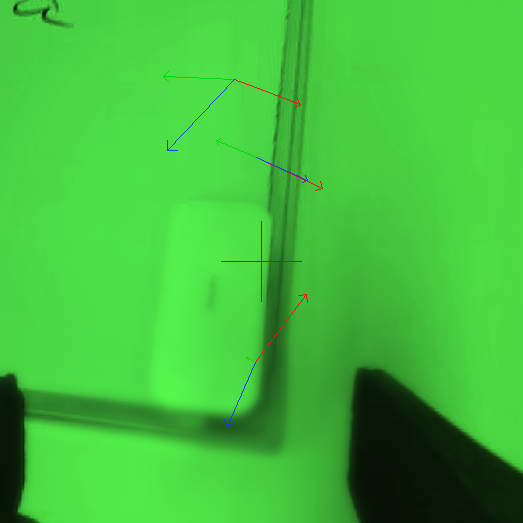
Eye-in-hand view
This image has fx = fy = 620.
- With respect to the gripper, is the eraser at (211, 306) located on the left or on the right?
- Right.
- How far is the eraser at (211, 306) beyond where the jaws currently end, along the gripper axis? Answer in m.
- 0.230 m.
